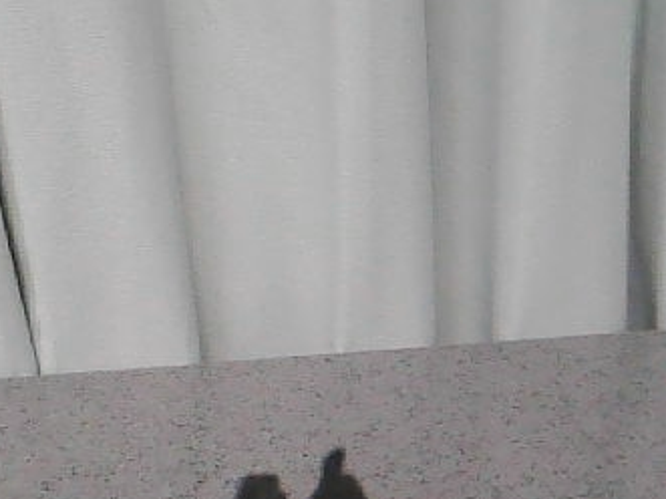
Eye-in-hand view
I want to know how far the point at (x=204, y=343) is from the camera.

67.6 centimetres

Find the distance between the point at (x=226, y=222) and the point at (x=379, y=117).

12.7 centimetres

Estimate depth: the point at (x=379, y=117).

58.7 centimetres

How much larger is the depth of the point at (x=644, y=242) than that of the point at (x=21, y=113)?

12.0 centimetres

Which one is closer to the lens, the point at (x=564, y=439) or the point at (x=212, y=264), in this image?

The point at (x=564, y=439)

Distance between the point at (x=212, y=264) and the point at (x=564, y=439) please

24.8 centimetres

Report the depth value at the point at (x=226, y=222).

64.4 centimetres

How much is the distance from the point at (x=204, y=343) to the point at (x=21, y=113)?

20.3 centimetres

